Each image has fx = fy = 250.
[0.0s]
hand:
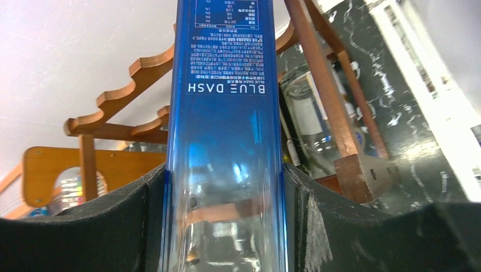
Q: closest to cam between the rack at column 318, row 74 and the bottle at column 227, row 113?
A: the bottle
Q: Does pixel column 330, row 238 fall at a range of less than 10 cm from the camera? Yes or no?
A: yes
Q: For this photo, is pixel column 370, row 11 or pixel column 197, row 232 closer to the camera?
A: pixel column 197, row 232
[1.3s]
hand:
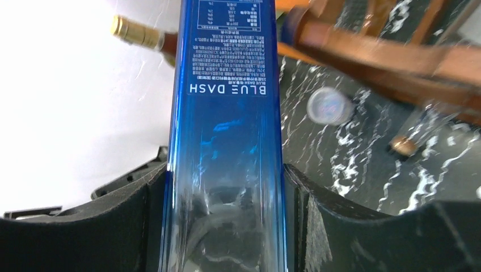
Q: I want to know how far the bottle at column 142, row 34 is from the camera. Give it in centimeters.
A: roughly 36 cm
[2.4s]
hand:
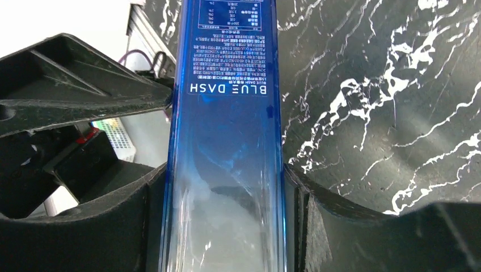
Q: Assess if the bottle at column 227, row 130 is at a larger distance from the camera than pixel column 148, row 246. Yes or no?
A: yes
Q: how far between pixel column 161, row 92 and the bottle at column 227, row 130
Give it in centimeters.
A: roughly 5 cm
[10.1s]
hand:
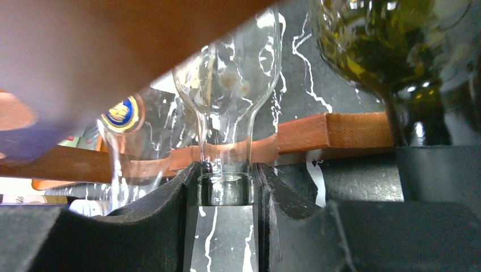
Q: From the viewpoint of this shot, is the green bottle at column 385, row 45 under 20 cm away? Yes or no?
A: yes
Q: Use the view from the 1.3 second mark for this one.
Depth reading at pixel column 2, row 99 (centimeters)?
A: roughly 60 cm
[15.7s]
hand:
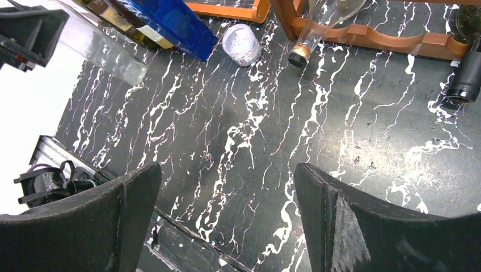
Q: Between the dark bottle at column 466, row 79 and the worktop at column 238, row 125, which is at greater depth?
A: the worktop
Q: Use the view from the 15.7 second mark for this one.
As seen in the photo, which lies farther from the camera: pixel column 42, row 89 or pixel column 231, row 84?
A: pixel column 42, row 89
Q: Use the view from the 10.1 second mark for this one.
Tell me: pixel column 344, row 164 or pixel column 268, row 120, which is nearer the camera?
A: pixel column 344, row 164
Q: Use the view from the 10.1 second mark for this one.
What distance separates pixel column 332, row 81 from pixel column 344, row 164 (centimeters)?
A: roughly 5 cm
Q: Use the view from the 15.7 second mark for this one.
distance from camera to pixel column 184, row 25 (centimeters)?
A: roughly 45 cm
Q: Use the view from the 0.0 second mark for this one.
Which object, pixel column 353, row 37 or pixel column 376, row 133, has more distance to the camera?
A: pixel column 353, row 37
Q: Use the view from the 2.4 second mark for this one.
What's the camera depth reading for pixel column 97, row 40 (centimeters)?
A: roughly 70 cm
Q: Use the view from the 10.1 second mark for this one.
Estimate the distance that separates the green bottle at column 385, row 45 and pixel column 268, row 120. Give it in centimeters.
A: roughly 11 cm
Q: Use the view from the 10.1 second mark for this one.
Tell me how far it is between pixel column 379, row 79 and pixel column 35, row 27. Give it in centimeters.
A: roughly 9 cm
